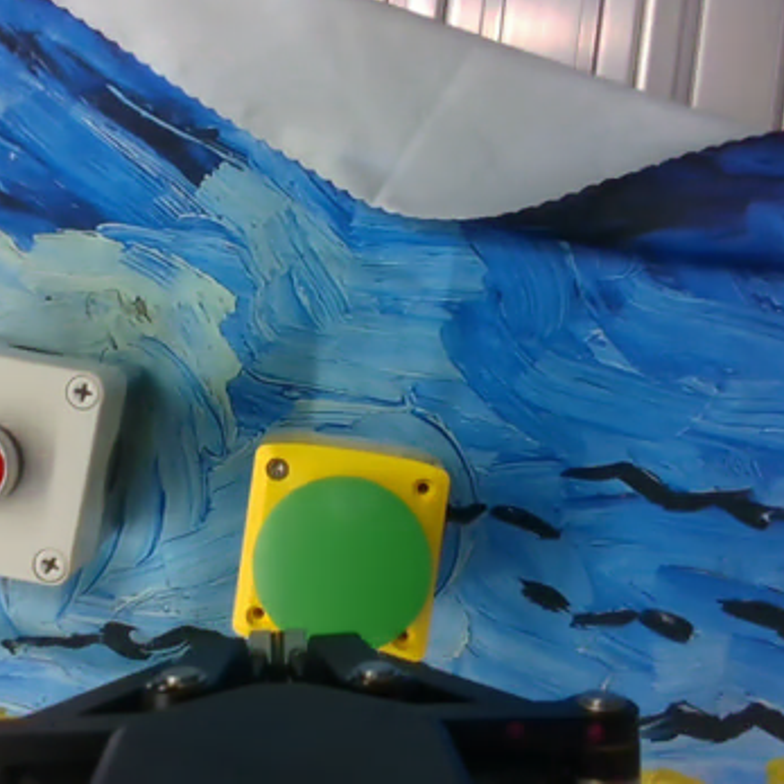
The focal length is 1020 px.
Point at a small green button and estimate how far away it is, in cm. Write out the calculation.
Pixel: (342, 547)
Edge pixels: (255, 542), (429, 572)
Span in the image = sqrt((429 - 255)**2 + (572 - 542)**2) = 177 px
Real span ~ 5.8 cm
Depth = focal length * real span / span in the image = 1020 * 5.8 / 177 = 33.4 cm
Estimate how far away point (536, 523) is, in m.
0.418
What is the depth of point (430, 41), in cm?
39.9
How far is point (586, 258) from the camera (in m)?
0.413
